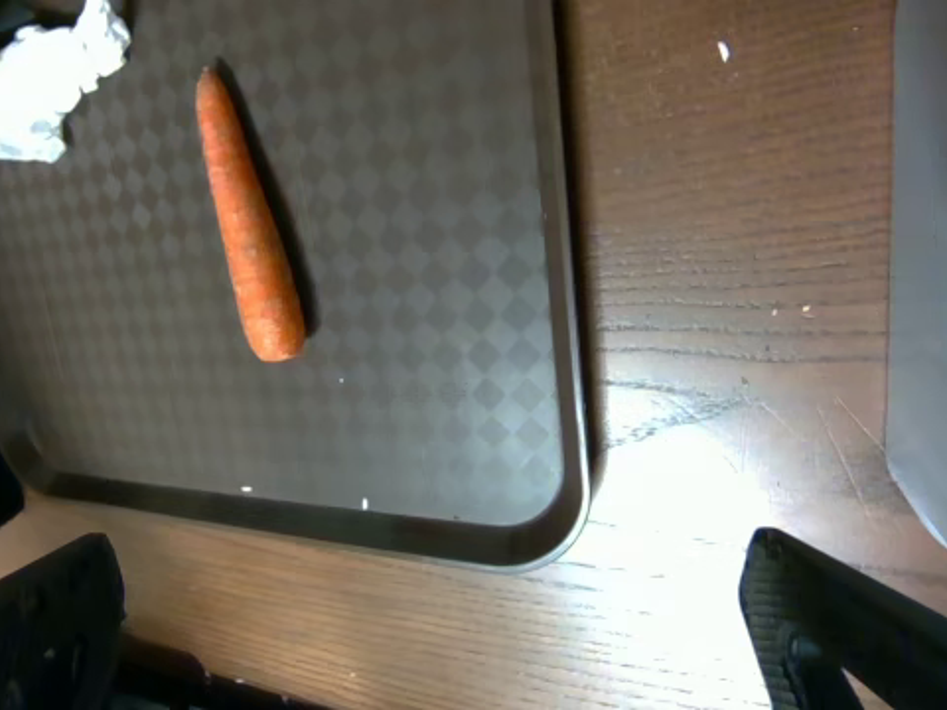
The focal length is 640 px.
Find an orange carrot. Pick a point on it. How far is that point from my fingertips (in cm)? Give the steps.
Where the fingertips would meet: at (415, 587), depth ~ 9.5 cm
Orange carrot: at (271, 314), depth ~ 29.7 cm
Ahead = object depth - fingertip depth = 29.7 - 9.5 = 20.2 cm
Right of the fingertips ~ -6.7 cm
Down from the fingertips ~ -5.2 cm
Straight-line distance = sqrt(ahead**2 + right**2 + down**2) = sqrt(20.2**2 + (-6.7)**2 + (-5.2)**2) = 21.9 cm
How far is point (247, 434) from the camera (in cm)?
35.3
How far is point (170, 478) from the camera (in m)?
0.393
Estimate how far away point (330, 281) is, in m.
0.301
